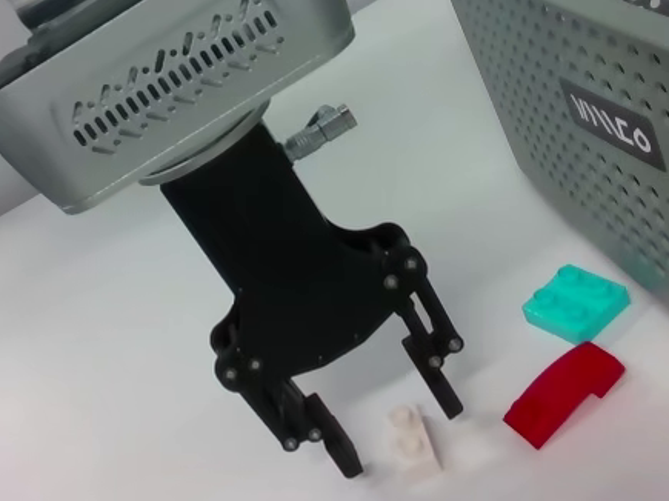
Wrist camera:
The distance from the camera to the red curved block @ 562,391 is 35.5 cm.
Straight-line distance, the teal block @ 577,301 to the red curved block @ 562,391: 4.7 cm.
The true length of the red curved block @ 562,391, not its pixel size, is 4.8 cm.
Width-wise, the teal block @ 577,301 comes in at 3.3 cm.
